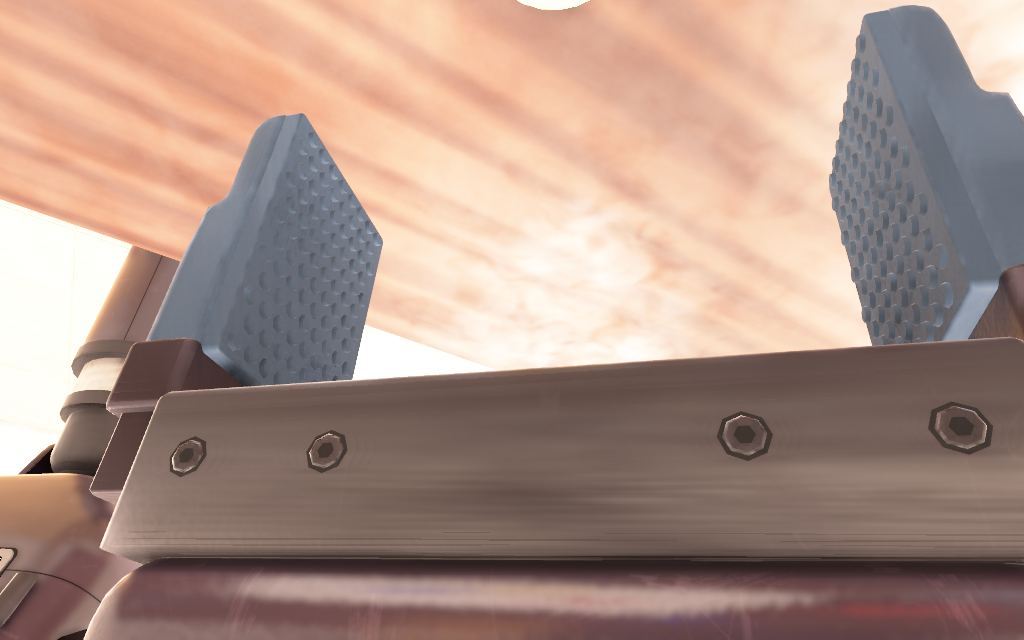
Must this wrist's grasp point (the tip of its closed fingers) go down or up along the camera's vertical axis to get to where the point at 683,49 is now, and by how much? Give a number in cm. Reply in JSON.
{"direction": "up", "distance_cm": 8.1}

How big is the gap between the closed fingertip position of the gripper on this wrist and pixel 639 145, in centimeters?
20.8

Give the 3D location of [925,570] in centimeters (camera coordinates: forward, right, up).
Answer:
(5.4, 3.4, -2.0)

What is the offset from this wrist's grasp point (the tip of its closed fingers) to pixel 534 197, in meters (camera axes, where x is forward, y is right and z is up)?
(0.229, 0.000, 0.034)

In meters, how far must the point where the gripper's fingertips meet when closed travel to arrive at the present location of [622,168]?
0.22

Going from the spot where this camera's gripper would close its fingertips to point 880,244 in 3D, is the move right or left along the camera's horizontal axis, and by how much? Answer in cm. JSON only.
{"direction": "right", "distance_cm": 4.4}

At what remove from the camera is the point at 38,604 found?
488mm

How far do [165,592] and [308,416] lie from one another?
22mm

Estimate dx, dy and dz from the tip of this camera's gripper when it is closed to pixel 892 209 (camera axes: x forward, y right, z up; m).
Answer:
(-0.033, 0.042, -0.017)

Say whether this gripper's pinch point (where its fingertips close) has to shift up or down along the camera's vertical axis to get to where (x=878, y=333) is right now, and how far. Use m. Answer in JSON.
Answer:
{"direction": "down", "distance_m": 0.035}

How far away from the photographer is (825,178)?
0.33m

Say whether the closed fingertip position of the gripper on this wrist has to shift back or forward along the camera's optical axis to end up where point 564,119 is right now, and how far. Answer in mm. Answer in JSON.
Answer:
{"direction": "forward", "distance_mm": 184}

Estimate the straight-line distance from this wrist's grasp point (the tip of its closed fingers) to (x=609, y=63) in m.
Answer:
0.18

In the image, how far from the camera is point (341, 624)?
0.06 m

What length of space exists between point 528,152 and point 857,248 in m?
0.23

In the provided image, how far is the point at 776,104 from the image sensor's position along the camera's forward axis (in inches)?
11.67

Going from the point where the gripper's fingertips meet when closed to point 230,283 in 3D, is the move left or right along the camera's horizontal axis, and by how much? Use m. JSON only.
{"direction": "left", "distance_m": 0.055}

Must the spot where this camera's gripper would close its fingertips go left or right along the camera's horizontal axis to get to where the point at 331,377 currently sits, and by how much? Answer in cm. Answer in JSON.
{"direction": "left", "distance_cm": 4.6}

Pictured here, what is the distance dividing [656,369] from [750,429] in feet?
0.04

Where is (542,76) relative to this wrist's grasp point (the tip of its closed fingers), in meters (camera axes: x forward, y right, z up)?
(0.166, 0.002, 0.075)
